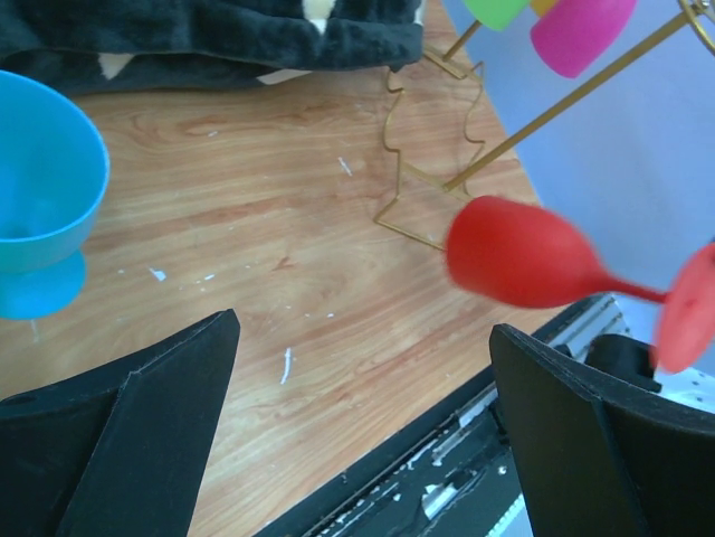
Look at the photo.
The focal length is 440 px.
how far is the hand from the blue bowl seen at column 53, row 150 at the finger tips
Report lengths in inches.
That's about 8.2 inches.
